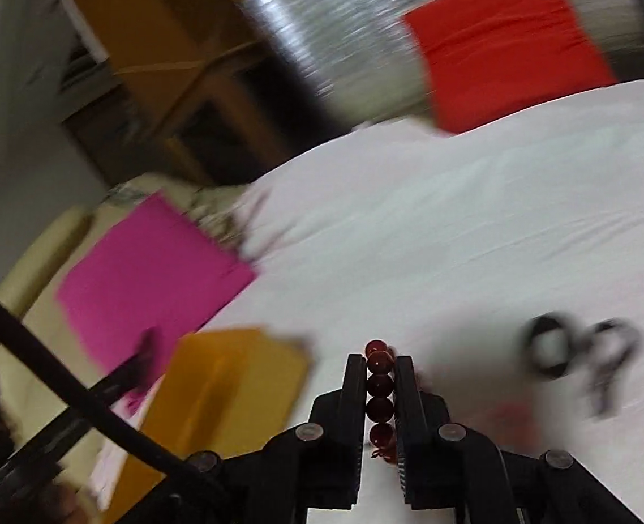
Point (364,64) is it farther from camera than point (80,331)?
Yep.
Point (375,140) is it farther from camera than point (123,180)?
Nope.
Point (228,320) is it farther from camera than point (337,0)?
Nope.
Depth estimate for point (486,296), please. Report lengths in inches.
10.3
Kindly provide the distance between point (80,331) and point (375,140). Report lengths in inches.
28.6
